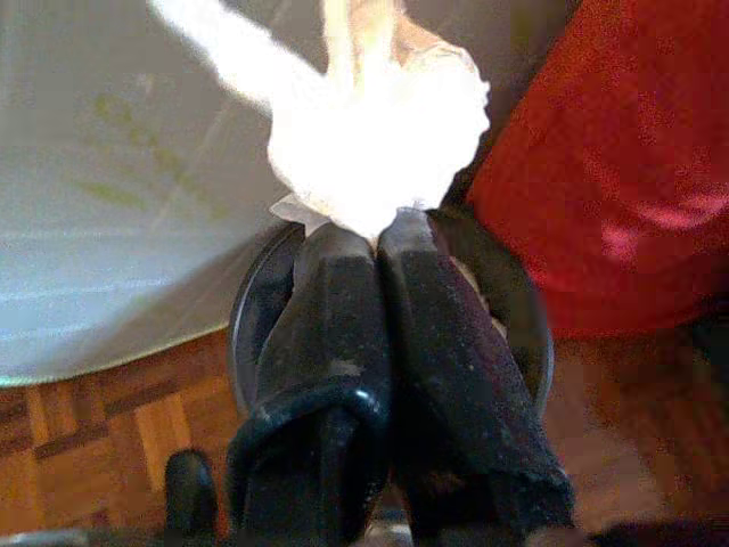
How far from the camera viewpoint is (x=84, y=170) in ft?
0.919

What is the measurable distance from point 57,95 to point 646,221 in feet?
1.161

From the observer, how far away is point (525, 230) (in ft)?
1.248

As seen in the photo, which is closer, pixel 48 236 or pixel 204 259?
pixel 48 236

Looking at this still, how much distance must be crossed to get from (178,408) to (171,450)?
0.208 feet

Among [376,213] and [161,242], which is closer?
[376,213]

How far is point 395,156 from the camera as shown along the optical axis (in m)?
0.090

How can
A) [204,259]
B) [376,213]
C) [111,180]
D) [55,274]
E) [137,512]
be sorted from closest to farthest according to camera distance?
[376,213]
[111,180]
[55,274]
[204,259]
[137,512]

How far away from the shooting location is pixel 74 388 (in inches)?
28.88

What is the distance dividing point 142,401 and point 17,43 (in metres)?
0.644

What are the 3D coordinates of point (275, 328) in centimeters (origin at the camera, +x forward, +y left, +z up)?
(6.5, 1.2, -0.8)

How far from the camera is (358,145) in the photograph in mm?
87

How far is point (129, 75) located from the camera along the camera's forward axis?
0.222m

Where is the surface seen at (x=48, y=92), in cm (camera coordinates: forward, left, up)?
(21.7, 14.8, 8.4)

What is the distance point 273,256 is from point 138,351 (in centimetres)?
40.3

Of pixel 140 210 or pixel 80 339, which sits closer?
pixel 140 210

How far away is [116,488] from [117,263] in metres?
0.474

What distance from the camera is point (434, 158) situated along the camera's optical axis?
0.318 ft

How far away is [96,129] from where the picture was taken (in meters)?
0.250

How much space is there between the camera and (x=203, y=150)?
0.998ft

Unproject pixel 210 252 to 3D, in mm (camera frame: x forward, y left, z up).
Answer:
(468, 154, 17)

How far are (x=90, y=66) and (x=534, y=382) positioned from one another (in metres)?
0.408

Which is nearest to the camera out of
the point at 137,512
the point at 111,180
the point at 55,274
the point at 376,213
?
the point at 376,213
